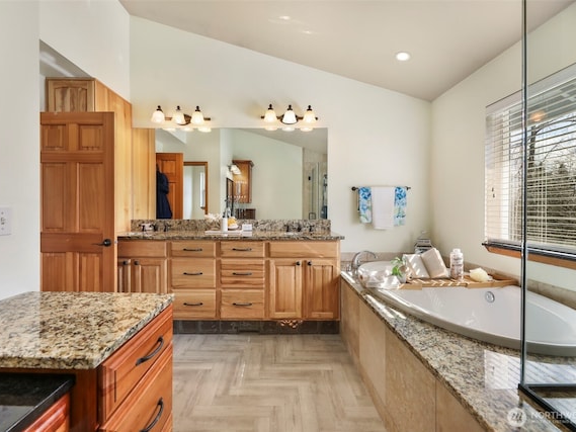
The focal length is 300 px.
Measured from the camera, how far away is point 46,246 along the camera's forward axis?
2380mm

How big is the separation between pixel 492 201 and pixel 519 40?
1104 mm

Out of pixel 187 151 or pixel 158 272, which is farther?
pixel 187 151

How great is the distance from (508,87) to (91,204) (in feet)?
10.7

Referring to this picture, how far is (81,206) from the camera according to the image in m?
2.36

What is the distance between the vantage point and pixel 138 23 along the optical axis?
301 centimetres

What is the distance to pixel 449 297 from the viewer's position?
2.17 m

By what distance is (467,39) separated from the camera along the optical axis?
215 centimetres

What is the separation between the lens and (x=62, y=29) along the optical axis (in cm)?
215

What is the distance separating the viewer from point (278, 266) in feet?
8.65

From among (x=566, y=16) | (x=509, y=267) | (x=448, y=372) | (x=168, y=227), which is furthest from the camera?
(x=168, y=227)

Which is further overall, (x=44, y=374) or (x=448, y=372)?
(x=448, y=372)

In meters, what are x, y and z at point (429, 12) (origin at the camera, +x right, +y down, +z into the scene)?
(0.93, -1.34, 2.00)

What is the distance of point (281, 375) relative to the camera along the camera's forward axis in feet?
6.63

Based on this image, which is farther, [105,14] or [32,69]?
[105,14]

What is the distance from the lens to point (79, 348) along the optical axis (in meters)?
0.67

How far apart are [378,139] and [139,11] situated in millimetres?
2702

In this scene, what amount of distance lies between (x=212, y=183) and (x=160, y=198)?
57 centimetres

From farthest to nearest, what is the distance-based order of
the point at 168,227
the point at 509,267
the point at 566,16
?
the point at 168,227, the point at 509,267, the point at 566,16

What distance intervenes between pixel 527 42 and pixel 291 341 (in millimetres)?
2385

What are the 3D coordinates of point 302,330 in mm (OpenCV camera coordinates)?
(123, 1040, 2712)

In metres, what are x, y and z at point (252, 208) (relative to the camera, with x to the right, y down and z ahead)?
(-0.39, -0.08, 3.19)

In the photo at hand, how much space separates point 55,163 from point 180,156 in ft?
3.66
